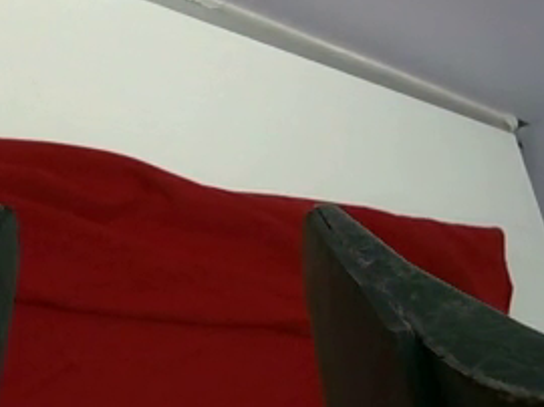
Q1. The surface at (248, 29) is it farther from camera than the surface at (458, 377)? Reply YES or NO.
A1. YES.

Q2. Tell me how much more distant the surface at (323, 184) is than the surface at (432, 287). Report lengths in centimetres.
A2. 57.5 cm.

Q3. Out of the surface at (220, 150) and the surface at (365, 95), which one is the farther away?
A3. The surface at (365, 95).

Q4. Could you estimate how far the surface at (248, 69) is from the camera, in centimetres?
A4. 66.5 cm.

